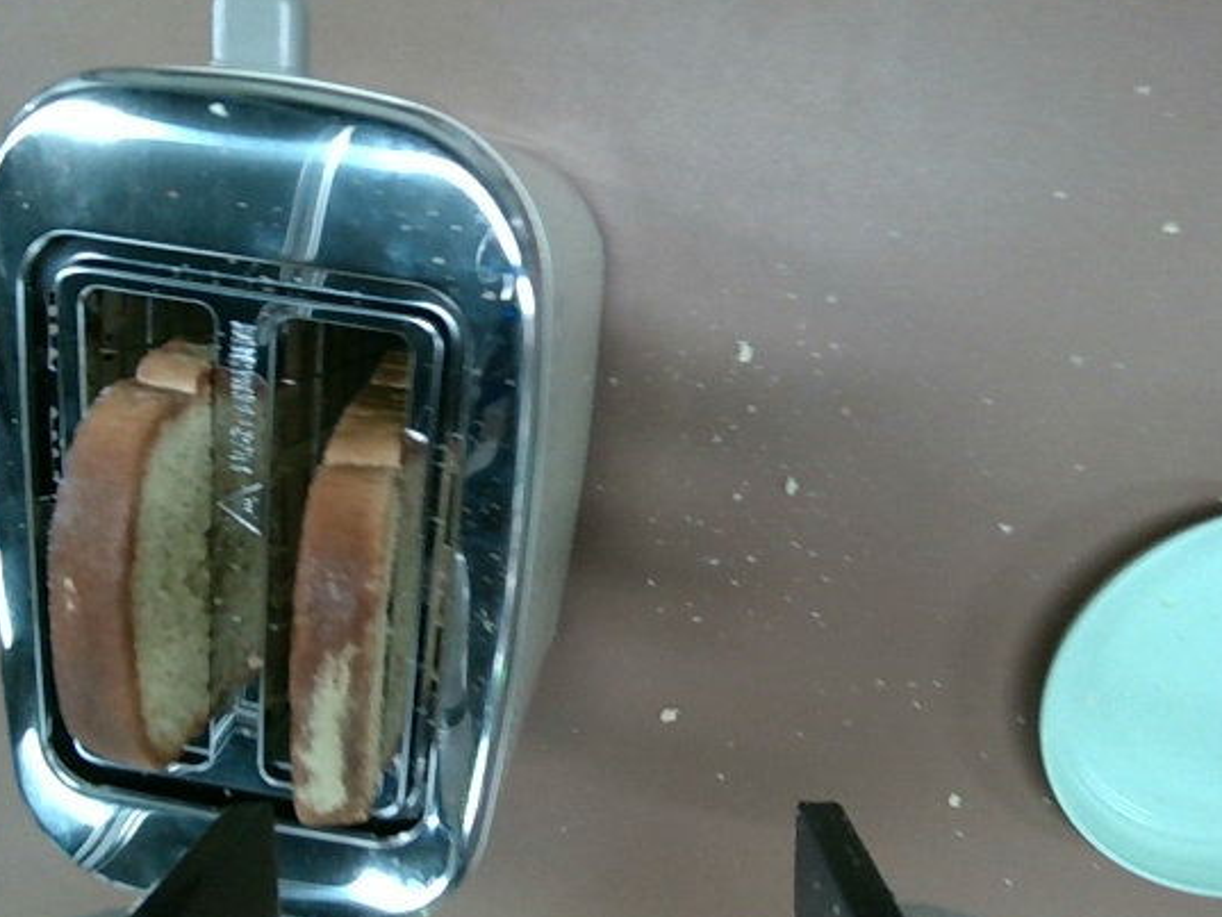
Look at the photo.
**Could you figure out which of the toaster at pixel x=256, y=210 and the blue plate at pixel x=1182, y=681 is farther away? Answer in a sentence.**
The blue plate is more distant.

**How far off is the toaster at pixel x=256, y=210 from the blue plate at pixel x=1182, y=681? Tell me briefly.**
Roughly 438mm in a straight line.

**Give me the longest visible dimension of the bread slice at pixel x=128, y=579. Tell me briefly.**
close to 95mm

